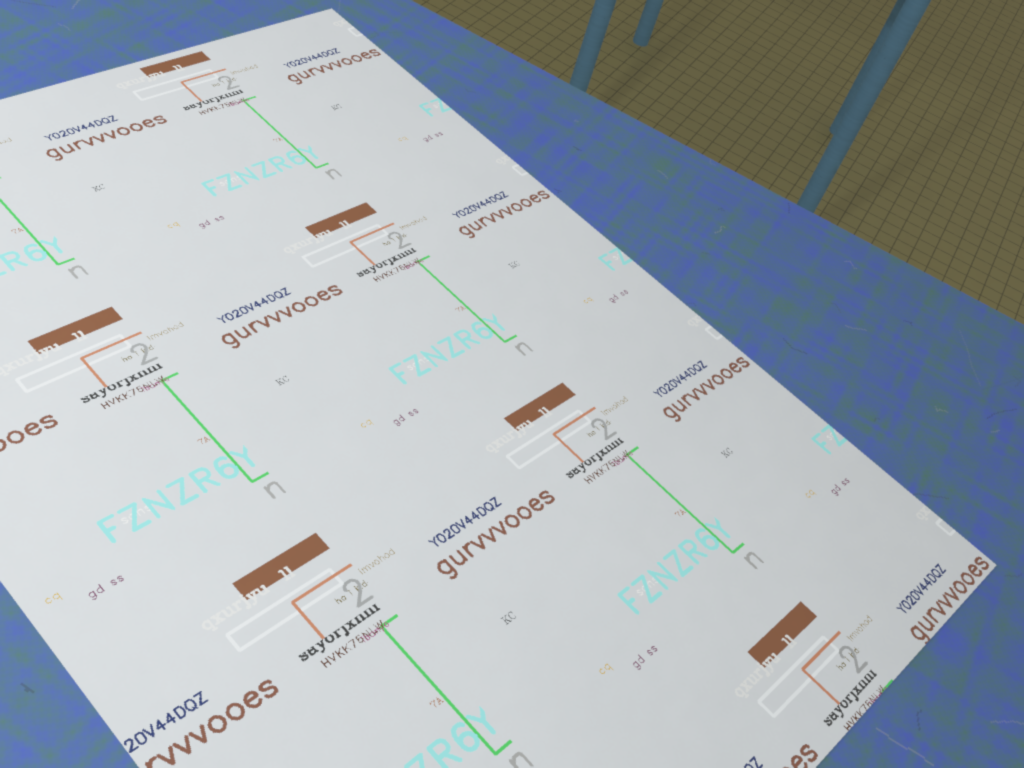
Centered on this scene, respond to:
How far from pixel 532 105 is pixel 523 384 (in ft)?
0.45

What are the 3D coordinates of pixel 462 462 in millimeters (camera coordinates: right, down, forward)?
(-13, 21, 301)

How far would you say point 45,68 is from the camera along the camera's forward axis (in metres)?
0.37

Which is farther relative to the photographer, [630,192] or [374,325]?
[630,192]

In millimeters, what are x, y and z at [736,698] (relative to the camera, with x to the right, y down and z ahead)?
(53, 75, 273)

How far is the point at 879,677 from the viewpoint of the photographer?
11.30 inches

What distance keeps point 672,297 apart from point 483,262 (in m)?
0.06

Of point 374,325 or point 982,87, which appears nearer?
point 374,325

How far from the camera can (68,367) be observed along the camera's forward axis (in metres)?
0.29

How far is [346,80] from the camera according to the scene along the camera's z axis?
40.0 centimetres

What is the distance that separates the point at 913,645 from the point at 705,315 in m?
0.12

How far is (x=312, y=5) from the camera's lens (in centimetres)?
42.7

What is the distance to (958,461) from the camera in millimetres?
346

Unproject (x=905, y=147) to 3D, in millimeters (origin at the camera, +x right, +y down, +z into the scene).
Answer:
(690, -415, 2023)

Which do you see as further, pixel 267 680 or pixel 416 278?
pixel 416 278

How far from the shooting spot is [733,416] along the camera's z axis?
1.101 feet

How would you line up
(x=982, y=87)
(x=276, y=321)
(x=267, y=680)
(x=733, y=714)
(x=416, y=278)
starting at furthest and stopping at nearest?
(x=982, y=87), (x=416, y=278), (x=276, y=321), (x=733, y=714), (x=267, y=680)

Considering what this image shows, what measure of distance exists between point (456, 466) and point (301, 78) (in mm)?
168

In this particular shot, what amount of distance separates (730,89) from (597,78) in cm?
25.0

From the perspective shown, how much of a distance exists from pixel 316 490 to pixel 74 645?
0.07 meters

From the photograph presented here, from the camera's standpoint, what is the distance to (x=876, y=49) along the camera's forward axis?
187.4 cm

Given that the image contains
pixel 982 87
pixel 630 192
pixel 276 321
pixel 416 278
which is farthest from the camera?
pixel 982 87

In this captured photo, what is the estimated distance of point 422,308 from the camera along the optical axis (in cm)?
33.5
